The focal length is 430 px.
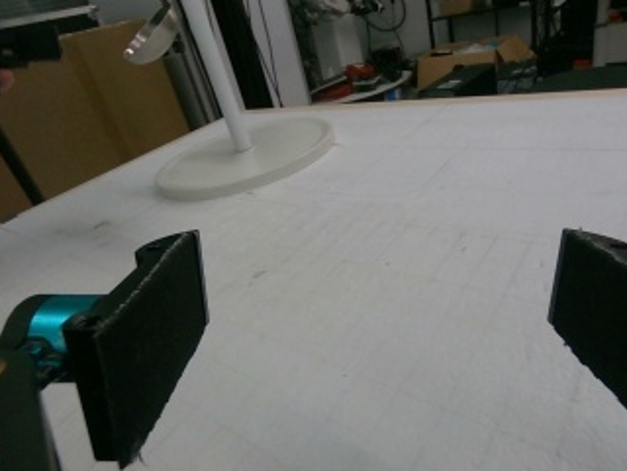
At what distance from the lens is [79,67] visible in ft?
6.17

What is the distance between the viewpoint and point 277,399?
0.18m

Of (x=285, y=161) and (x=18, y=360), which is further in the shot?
(x=285, y=161)

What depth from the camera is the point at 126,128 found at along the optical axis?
2051mm

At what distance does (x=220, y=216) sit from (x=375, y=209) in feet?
0.46

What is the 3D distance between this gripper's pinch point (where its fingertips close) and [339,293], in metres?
0.13

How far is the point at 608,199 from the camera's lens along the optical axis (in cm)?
24.9

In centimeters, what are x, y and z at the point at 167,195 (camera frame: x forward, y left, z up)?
(44.8, 15.1, 4.2)

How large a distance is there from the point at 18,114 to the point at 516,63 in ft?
7.54

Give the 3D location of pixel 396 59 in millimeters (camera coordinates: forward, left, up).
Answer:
(3294, -654, 1371)

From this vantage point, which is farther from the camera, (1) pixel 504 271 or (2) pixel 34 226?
(2) pixel 34 226

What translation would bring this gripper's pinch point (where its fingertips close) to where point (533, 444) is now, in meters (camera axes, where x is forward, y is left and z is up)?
(0.027, -0.060, -0.062)

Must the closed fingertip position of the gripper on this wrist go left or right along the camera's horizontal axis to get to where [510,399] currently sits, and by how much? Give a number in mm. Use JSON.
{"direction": "right", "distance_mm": 60}

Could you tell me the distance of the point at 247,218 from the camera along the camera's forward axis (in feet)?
1.17

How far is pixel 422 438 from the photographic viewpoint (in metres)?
0.15

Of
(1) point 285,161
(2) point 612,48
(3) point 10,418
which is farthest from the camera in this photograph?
(2) point 612,48

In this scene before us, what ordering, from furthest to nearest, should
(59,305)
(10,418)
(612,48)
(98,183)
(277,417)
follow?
(612,48)
(98,183)
(277,417)
(59,305)
(10,418)

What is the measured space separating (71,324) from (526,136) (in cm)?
38.1

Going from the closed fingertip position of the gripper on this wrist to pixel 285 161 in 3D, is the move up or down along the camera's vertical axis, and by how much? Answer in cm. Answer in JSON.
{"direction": "up", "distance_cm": 8.1}

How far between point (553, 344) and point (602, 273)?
0.351 ft

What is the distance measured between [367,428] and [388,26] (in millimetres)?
3617

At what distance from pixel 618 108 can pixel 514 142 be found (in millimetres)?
104

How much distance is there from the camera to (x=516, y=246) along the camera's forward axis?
0.23m

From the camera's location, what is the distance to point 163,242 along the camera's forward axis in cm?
9.4

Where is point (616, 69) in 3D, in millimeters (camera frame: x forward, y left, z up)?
(1140, -843, 461)

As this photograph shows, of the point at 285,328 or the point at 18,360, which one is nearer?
the point at 18,360

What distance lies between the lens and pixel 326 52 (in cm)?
314.3
